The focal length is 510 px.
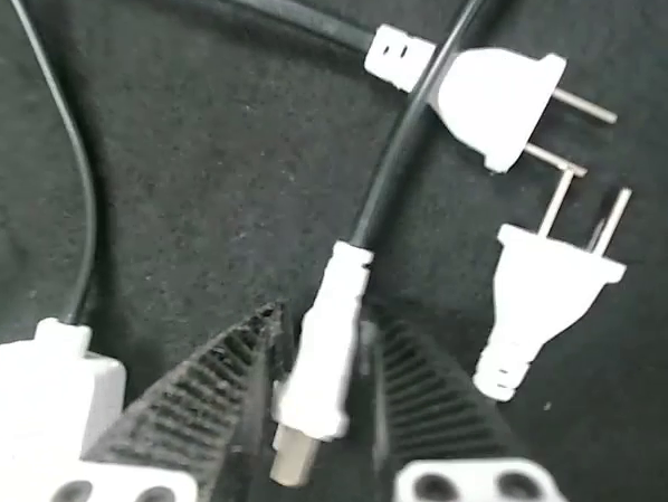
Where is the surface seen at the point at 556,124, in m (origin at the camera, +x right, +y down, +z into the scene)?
(0.050, -0.028, 0.114)

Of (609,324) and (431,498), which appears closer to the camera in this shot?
(431,498)

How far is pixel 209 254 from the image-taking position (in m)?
0.13

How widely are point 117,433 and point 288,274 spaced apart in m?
0.05

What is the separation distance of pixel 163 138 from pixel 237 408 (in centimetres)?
7.0

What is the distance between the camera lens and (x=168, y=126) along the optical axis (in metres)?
0.12

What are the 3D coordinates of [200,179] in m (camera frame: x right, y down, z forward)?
(-0.033, -0.018, 0.125)

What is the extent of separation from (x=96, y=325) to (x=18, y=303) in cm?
2.3

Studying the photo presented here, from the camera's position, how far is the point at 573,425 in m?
0.12

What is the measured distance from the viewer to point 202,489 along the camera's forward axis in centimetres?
7.7

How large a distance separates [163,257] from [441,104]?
7.7 centimetres

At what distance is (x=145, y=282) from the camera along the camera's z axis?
0.424 ft

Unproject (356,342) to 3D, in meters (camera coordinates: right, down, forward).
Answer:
(0.005, 0.021, 0.117)

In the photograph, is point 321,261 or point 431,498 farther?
point 321,261

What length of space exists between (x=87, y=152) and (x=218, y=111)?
0.118 feet

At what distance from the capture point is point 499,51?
0.11 meters

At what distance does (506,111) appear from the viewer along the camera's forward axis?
0.352ft

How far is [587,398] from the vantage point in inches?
4.66

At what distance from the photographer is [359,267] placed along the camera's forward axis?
0.11 metres

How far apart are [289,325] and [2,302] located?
0.08m

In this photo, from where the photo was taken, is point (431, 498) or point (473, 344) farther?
point (473, 344)
